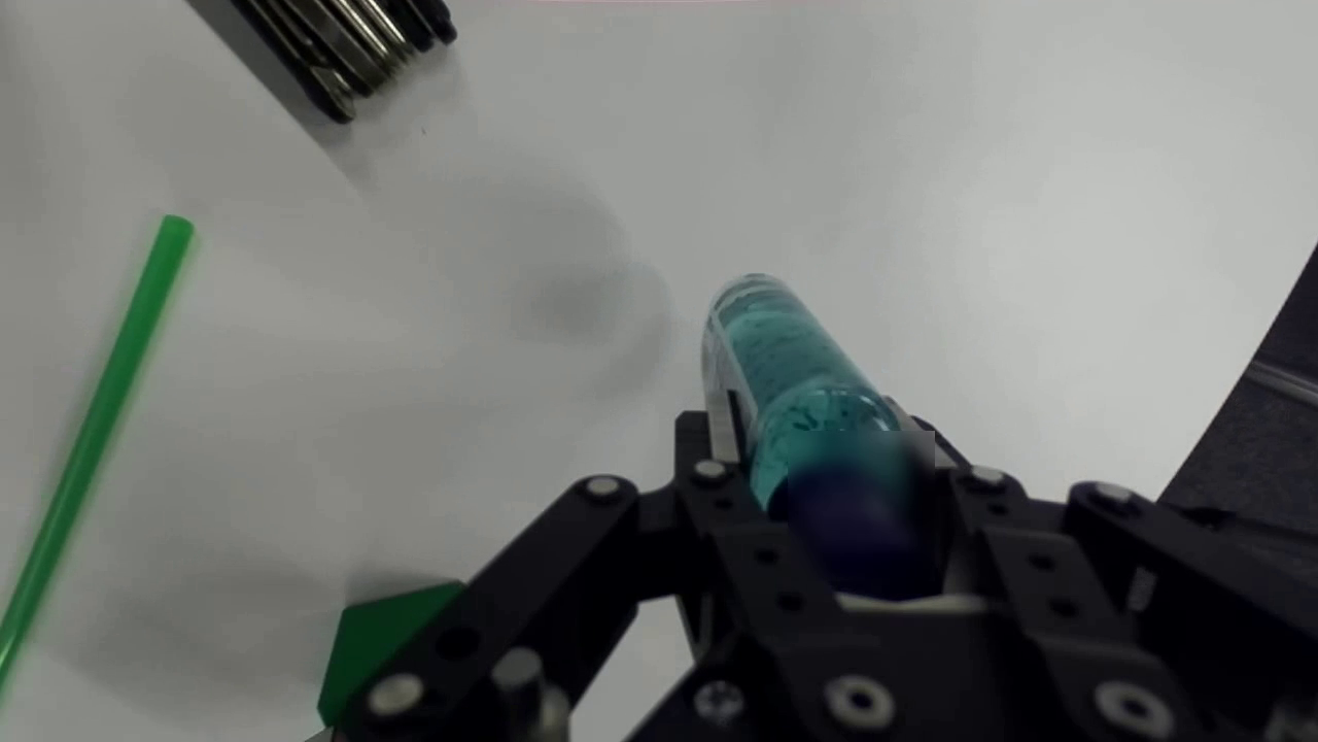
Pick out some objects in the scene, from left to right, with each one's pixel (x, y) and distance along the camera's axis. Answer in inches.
- green plastic straw: [168, 253], 8.5 in
- green block: [369, 634], 10.9 in

